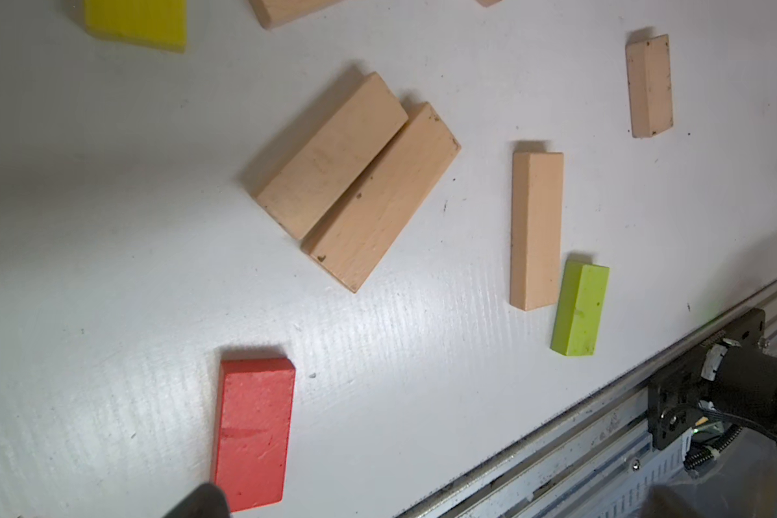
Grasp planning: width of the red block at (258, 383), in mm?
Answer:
28 mm
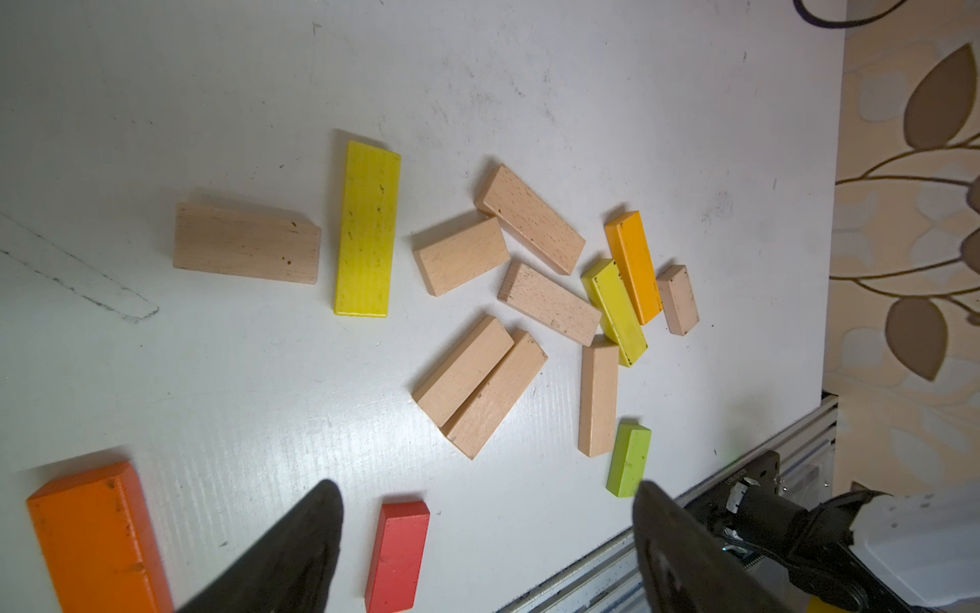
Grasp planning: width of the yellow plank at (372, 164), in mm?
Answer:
28 mm
